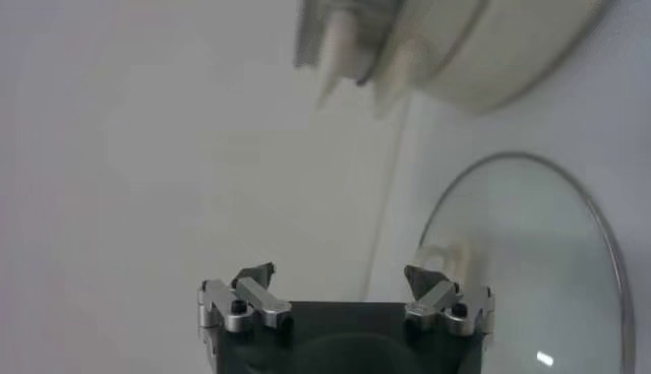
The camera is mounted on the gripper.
Operator: Tell me the distance from the viewpoint to pixel column 315, row 25. [millimeters] Number only.
Robot: 264
Operator: Find the distance between pixel column 435, row 170 and the camera. [millimeters] Number only.
Robot: 470
Operator: Find the distance between pixel column 619, row 232 and the camera. [millimeters] Number only.
Robot: 211
Operator: Depth to pixel column 413, row 212, please. [millimeters] Number only.
Robot: 512
Operator: From pixel column 413, row 212, how far is pixel column 619, row 232? [millimeters] Number only.
Robot: 306
Operator: hey which is further back, pixel column 564, row 326 or pixel column 44, row 45
Robot: pixel column 44, row 45
Operator: What is the depth value of pixel column 223, row 127? [millimeters] Number only.
Robot: 627
